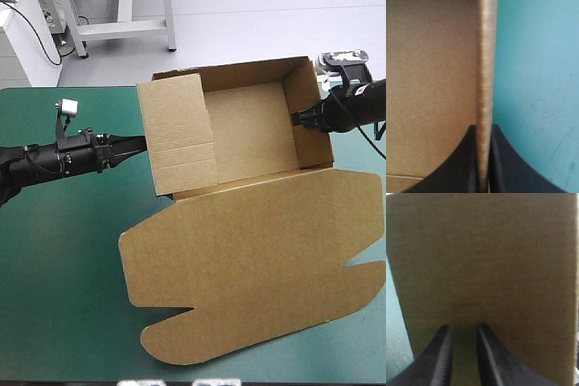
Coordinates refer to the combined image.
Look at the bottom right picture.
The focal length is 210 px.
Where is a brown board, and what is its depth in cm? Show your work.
Position in the image: (477, 257)
Opposite edges: (397, 295), (577, 295)
Apparent size = 577 - 397 = 180 px
Physical size ≈ 10.1 cm
Distance = focal length × physical size / apparent size = 210 × 10.1 / 180 = 11.8 cm
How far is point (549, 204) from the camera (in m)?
0.098
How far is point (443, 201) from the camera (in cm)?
10.8
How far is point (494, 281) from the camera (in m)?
0.113
